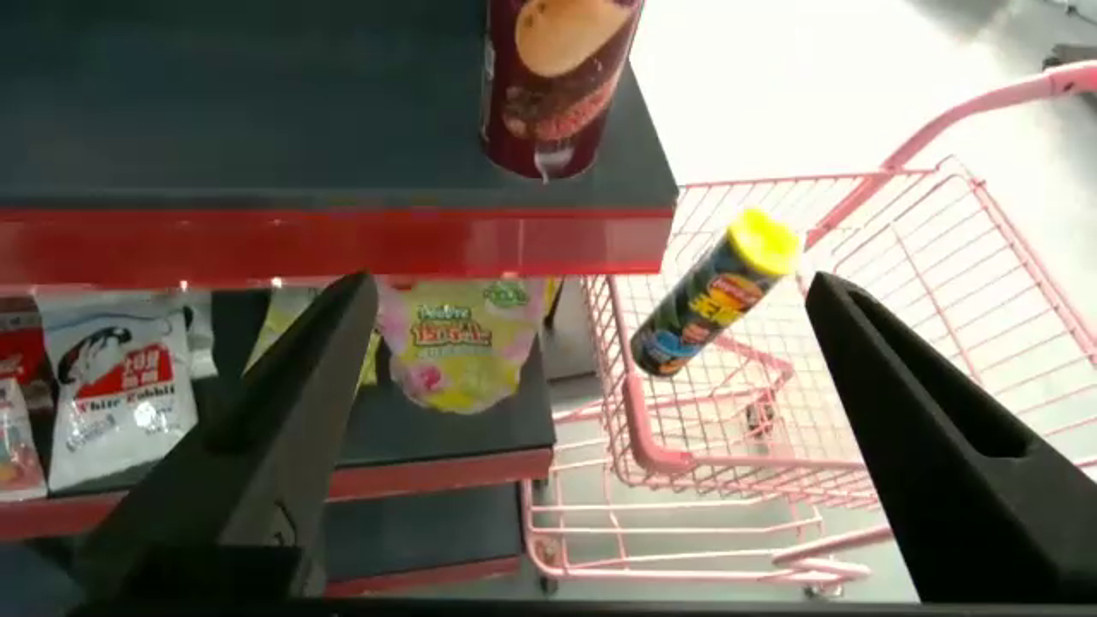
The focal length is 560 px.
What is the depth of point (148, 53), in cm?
30.6
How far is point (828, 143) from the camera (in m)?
1.990
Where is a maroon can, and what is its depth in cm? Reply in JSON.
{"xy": [552, 77], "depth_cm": 24.2}
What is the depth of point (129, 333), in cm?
59.5
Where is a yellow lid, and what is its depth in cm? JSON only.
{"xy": [765, 242], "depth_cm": 46.6}
